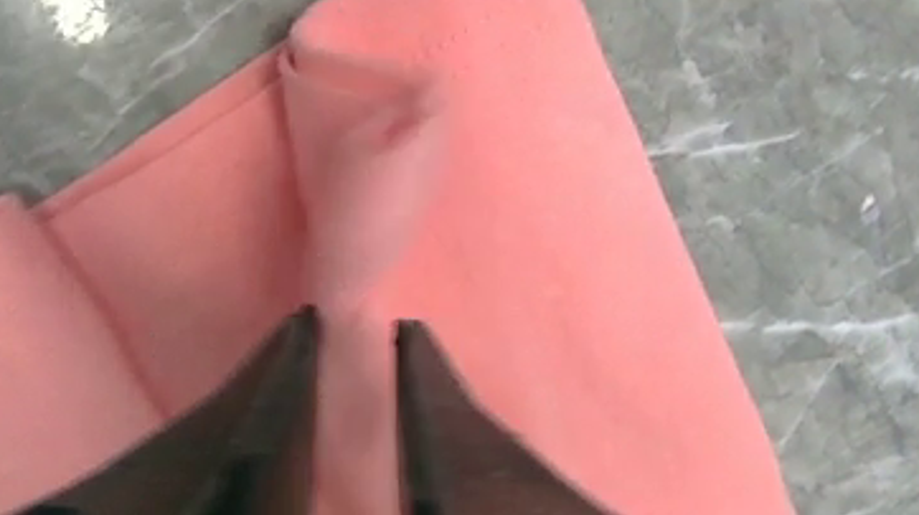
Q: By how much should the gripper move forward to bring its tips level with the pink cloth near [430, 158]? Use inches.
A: 2.1 inches
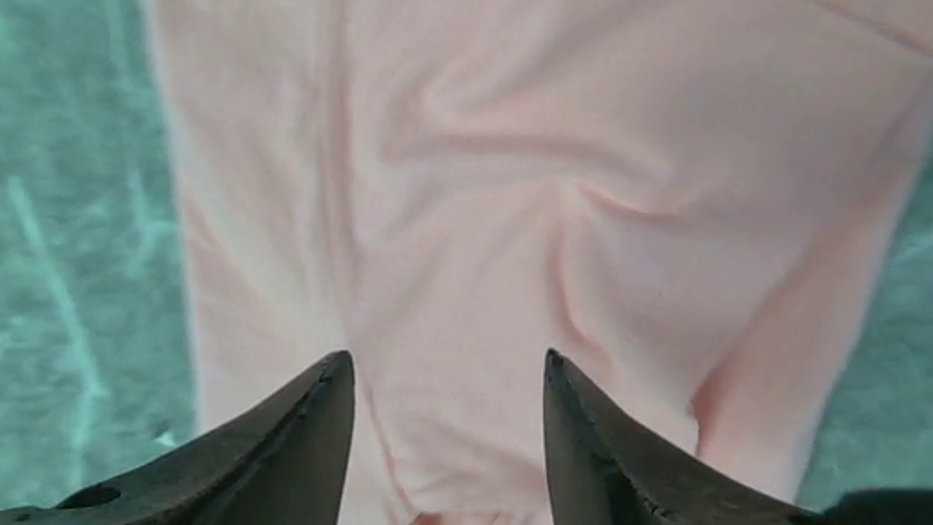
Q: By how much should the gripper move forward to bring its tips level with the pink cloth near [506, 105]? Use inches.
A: 4.1 inches
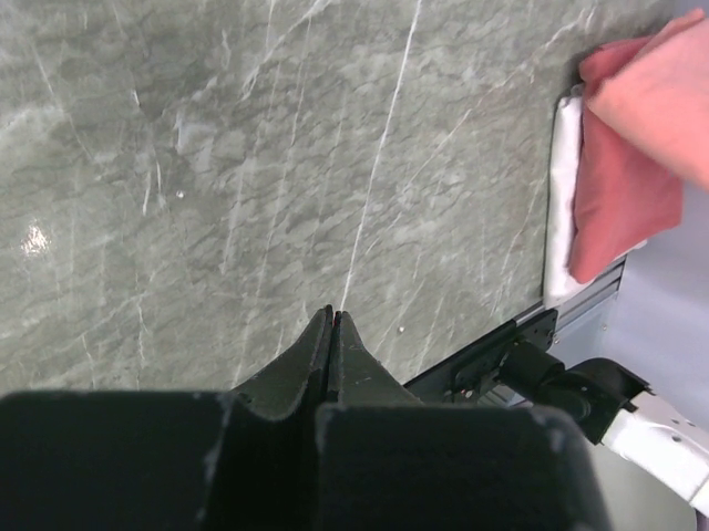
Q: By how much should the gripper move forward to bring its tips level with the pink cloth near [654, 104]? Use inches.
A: 11.1 inches
